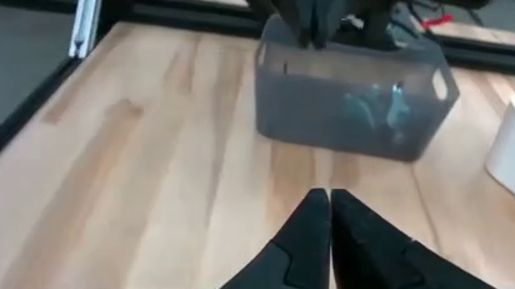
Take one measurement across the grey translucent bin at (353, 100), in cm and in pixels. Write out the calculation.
Actual size ≈ 18.5 cm
Edge pixels: (255, 75), (451, 106)
Apparent size = √((451 − 255)² + (106 − 75)²) = 198 px
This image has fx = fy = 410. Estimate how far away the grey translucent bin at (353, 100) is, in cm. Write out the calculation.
Distance = focal length × actual size / apparent size = 410 × 18.5 / 198 = 38.3 cm
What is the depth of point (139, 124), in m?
0.400
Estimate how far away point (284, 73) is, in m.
0.370
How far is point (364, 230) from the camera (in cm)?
8.1
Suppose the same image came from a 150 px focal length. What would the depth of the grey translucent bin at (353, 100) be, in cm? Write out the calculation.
Distance = focal length × actual size / apparent size = 150 × 18.5 / 198 = 14.0 cm
